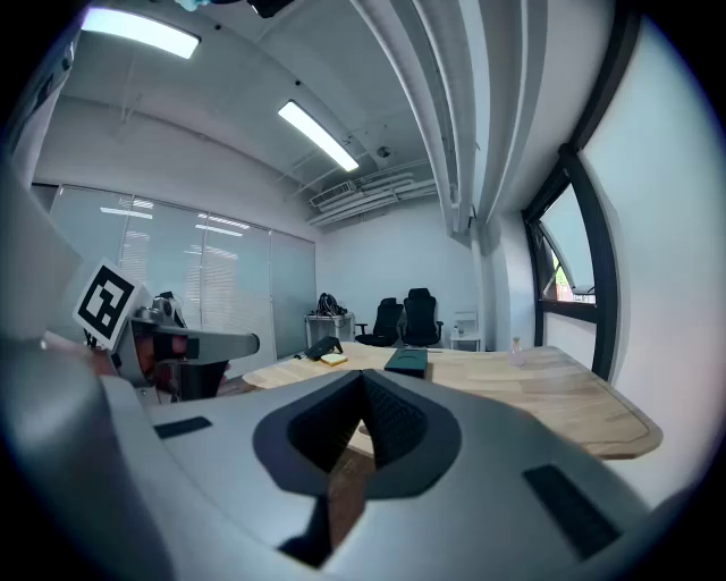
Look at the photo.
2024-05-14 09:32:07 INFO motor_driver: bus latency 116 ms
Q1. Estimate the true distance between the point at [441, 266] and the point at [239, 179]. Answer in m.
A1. 3.79

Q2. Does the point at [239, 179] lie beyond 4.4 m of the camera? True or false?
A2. false

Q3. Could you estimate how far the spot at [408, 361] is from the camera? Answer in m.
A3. 0.66

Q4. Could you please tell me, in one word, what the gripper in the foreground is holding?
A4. Nothing

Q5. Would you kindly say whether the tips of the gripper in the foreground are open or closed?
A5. The gripper's tips are closed together.

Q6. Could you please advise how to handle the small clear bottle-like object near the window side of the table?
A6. Grip it gently and keep it upright.

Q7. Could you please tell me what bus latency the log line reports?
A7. The log line reports a bus latency of 116 ms.

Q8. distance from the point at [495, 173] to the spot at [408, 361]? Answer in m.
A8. 1.64

